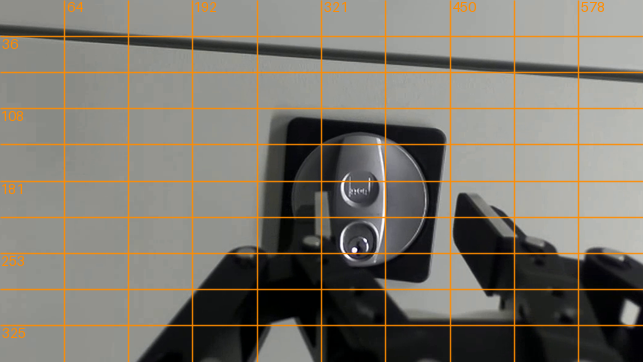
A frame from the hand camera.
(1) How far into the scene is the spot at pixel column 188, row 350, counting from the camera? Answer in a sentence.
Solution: The estimated depth of the spot at pixel column 188, row 350 from the camera is 8.4 cm.
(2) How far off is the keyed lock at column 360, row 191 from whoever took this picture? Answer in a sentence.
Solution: Measured from the camera, the keyed lock at column 360, row 191 is 22.2 cm away.
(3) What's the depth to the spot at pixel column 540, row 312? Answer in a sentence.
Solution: Along the camera's viewing axis, the spot at pixel column 540, row 312 is 8.9 cm out.
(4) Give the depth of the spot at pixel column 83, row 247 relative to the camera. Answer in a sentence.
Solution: Measured from the camera, the spot at pixel column 83, row 247 is 25.0 cm away.
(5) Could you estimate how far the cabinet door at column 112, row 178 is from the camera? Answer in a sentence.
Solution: The camera depth at the cabinet door at column 112, row 178 is 24.3 cm.
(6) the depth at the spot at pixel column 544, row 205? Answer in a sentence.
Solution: The range from the camera to the spot at pixel column 544, row 205 is 23.4 cm.
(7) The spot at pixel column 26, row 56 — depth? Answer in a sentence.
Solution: The depth of the spot at pixel column 26, row 56 is 23.9 cm.
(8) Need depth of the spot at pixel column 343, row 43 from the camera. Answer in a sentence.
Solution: Along the camera's viewing axis, the spot at pixel column 343, row 43 is 23.1 cm out.
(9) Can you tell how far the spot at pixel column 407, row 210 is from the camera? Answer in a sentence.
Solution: The photo places the spot at pixel column 407, row 210 at a depth of 22.9 cm.
